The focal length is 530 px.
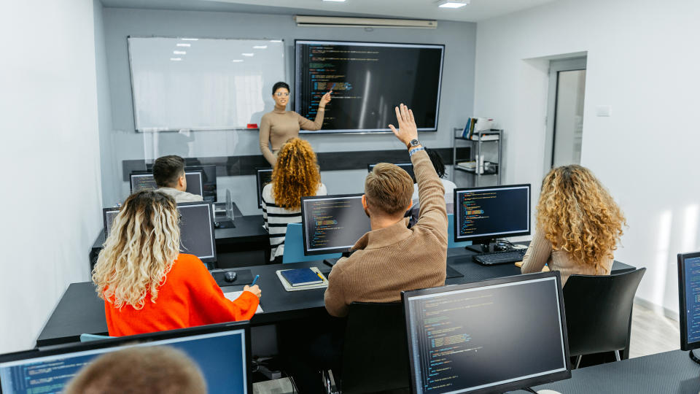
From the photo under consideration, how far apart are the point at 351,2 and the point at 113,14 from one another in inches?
91.3

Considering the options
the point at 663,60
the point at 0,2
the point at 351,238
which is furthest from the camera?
the point at 663,60

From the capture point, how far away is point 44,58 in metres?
2.58

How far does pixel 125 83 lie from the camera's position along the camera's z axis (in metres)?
5.29

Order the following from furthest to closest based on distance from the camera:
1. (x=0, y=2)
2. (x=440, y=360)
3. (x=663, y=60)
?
(x=663, y=60)
(x=0, y=2)
(x=440, y=360)

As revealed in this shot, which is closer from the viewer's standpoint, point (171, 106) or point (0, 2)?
point (0, 2)

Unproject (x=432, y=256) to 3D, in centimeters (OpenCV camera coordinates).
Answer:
(28, 20, 182)

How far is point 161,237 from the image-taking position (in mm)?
1696

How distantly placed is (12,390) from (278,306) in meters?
1.32

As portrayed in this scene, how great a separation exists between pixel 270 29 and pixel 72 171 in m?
3.05

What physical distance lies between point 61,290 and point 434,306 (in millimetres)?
2195

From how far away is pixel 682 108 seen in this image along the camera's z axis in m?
3.72

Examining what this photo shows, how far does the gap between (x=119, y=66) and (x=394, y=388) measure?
15.0 feet

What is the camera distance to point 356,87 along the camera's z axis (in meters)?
5.93

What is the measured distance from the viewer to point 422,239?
5.95 feet

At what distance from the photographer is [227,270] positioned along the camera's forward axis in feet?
8.96

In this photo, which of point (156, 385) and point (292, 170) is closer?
point (156, 385)

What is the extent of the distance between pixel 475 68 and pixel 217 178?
3.33 meters

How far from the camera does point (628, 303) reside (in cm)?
215

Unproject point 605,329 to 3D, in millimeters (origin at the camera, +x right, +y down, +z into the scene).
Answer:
(1031, 534, 2129)

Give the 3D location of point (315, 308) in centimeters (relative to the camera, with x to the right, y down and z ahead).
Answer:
(-15, 48, 226)

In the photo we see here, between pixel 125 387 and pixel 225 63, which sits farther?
pixel 225 63

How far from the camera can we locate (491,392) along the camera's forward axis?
1393mm
